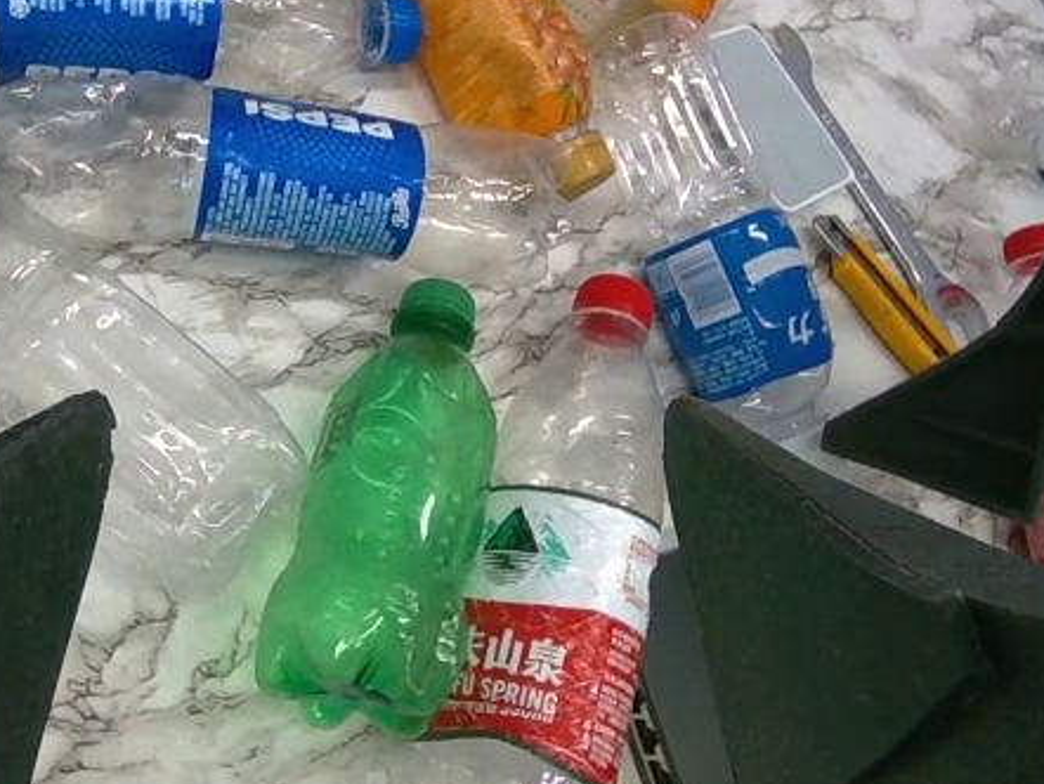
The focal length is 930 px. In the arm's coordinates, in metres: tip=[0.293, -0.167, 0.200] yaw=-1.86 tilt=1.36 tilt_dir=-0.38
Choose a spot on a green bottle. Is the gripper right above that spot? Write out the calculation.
Green bottle: pixel (379, 539)
Where the gripper would land: (184, 597)
Offset right in the picture: about 0.046 m
Offset up in the picture: about 0.011 m
Picture right, in the arm's axes = (cos(yaw), sin(yaw)) = (cos(-1.86), sin(-1.86)) = (-0.285, -0.958)
Picture up, in the arm's axes = (-sin(yaw), cos(yaw)) = (0.958, -0.285)
Move = offset right * picture right + offset up * picture up = 0.046 * (-0.285, -0.958) + 0.011 * (0.958, -0.285) = (-0.003, -0.047) m
Goal = tip + move = (0.293, -0.167) + (-0.003, -0.047) = (0.290, -0.214) m
Distance to move = sqrt((-0.003)^2 + (-0.047)^2) = 0.047 m
Lined up (within 0.02 m)? 0.047 >= 0.02, so no
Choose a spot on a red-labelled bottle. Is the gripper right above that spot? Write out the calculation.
Red-labelled bottle: pixel (584, 560)
Where the gripper would land: (184, 597)
Offset right in the picture: about 0.113 m
Offset up in the picture: about 0.009 m
Picture right, in the arm's axes = (cos(yaw), sin(yaw)) = (cos(-1.86), sin(-1.86)) = (-0.285, -0.958)
Picture up, in the arm's axes = (-sin(yaw), cos(yaw)) = (0.958, -0.285)
Move = offset right * picture right + offset up * picture up = 0.113 * (-0.285, -0.958) + 0.009 * (0.958, -0.285) = (-0.024, -0.111) m
Goal = tip + move = (0.293, -0.167) + (-0.024, -0.111) = (0.269, -0.278) m
Distance to move = sqrt((-0.024)^2 + (-0.111)^2) = 0.114 m
Lined up (within 0.02 m)? 0.114 >= 0.02, so no
